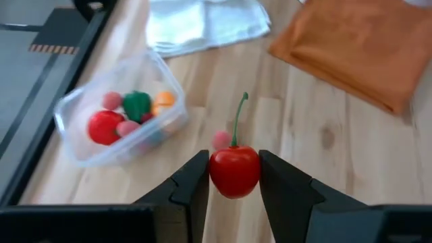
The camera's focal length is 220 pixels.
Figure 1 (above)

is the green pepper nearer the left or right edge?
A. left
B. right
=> A
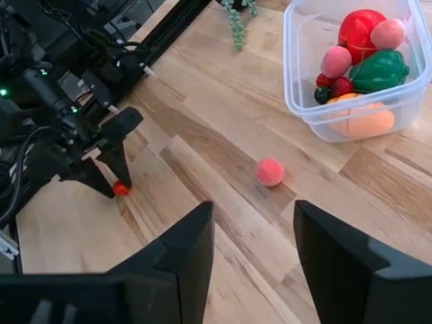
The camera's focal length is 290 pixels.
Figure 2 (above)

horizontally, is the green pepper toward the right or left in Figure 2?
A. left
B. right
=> B
